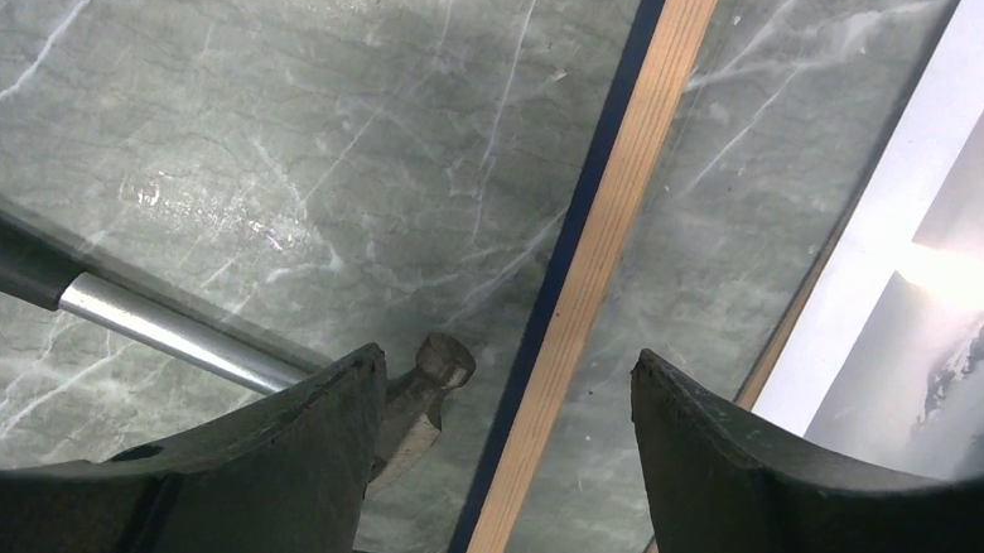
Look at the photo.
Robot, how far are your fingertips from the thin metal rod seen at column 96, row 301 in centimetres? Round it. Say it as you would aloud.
twelve centimetres
